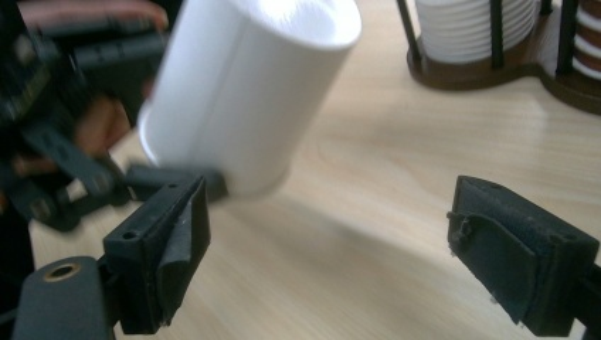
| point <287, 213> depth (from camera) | 22 centimeters. |
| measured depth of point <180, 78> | 12 centimeters. |
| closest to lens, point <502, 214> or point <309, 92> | Point <502, 214>. |
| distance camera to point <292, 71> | 11 centimeters. |
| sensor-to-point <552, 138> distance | 17 centimeters. |
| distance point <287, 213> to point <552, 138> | 16 centimeters. |
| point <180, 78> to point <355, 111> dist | 18 centimeters. |
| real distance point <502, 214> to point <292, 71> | 8 centimeters. |
